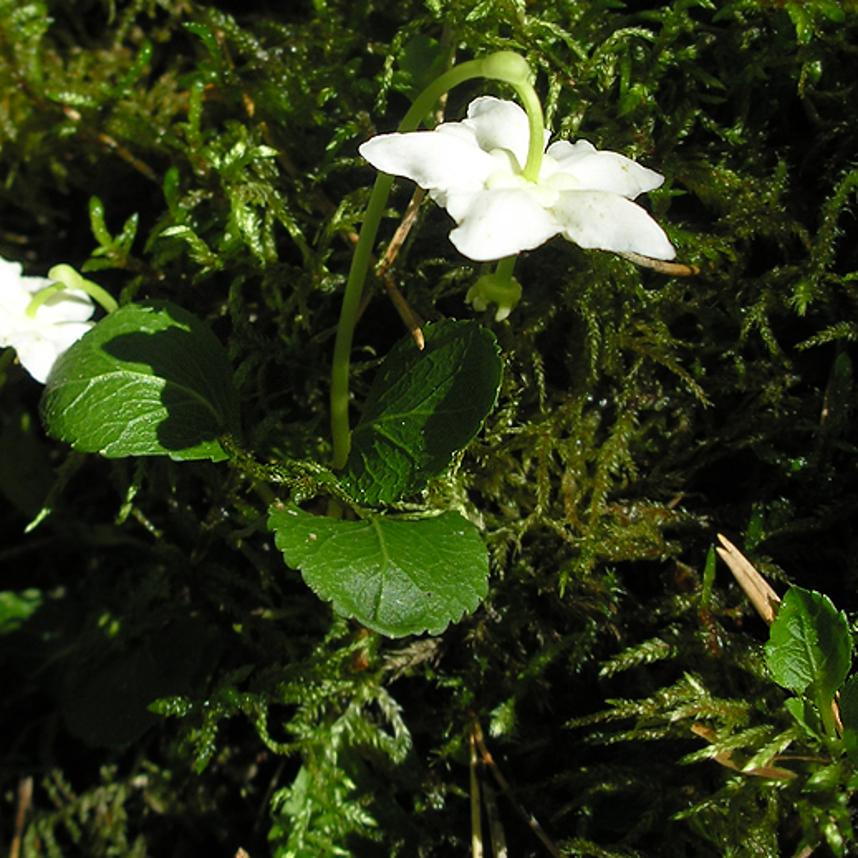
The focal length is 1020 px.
> So how long's the white flower seen at (515, 199)?
(a) 9 millimetres (b) 90 millimetres (c) 20 millimetres (d) 42 millimetres
(c) 20 millimetres
